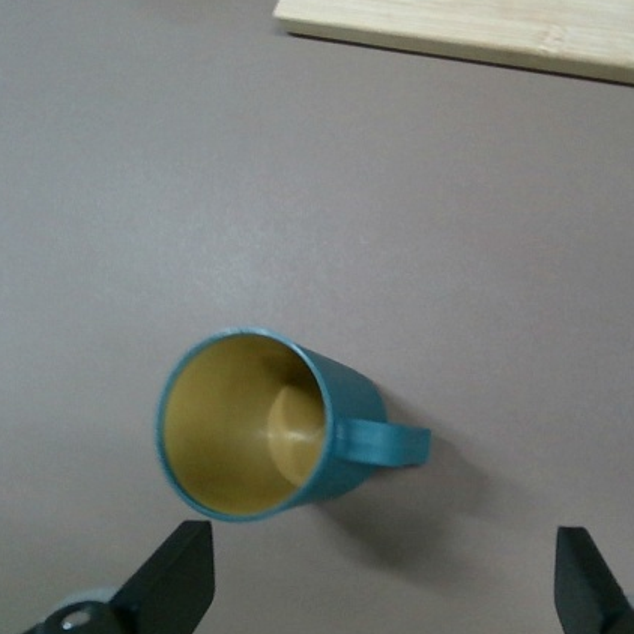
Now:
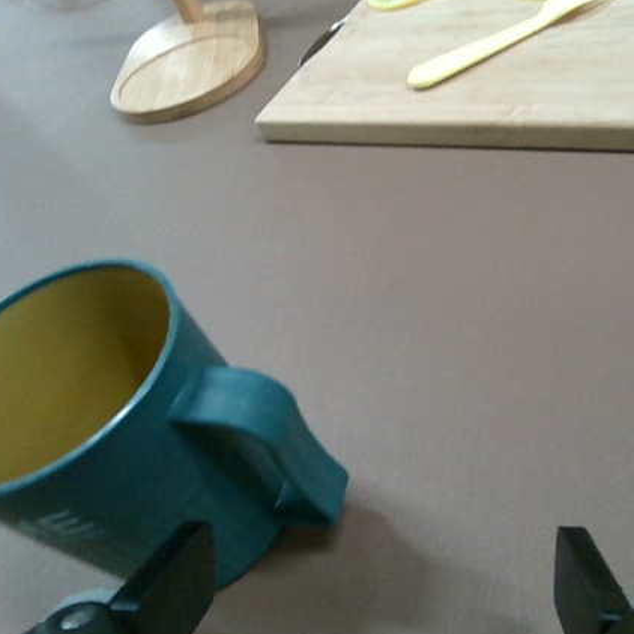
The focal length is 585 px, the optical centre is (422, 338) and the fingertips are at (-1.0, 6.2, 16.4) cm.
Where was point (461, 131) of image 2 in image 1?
[494, 53]
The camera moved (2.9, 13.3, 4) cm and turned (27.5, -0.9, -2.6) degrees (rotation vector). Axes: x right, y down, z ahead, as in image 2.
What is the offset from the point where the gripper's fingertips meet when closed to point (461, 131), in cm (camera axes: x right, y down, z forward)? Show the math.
In image 1: (494, 53)
Lens distortion: small
Without the rotation = (494, 53) rotated by (-27.5, 0.9, 2.6) degrees = (501, 357)
Disparity in y = 357 - 131 = 226 px
Pixels from centre = 357 - 338 = 19 px
Depth = (focal length × move down - pixels from centre × move ahead) / disparity = (585 × 13.3 - 19 × 4) / 226 = (7780.5 - 76) / 226 = 7704.5 / 226 = 34.1 cm
Right of the camera = (x - centre x) × depth / focal length = (461 - 422) × 34.1 / 585 = 2.3 cm
Down from the camera = (y - centre y) × depth / focal length = (131 - 338) × 34.1 / 585 = -12.1 cm
From the fingertips = (right, down, depth) - fingertips = (2.3, -12.1, 34.1) - (-1.0, 6.2, 16.4) = (3.3, -18.3, 17.7) cm
Would the fingertips close on that exact spot? no
